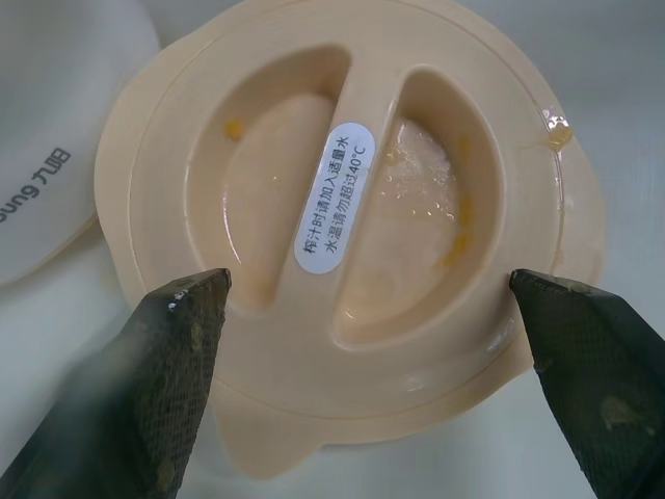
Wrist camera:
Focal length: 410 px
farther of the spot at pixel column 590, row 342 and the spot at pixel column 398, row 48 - the spot at pixel column 398, row 48
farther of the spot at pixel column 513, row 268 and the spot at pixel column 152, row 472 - the spot at pixel column 513, row 268
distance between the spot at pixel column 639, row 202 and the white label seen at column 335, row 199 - 3.5 inches
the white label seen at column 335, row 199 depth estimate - 4.0 inches
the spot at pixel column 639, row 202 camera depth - 4.6 inches
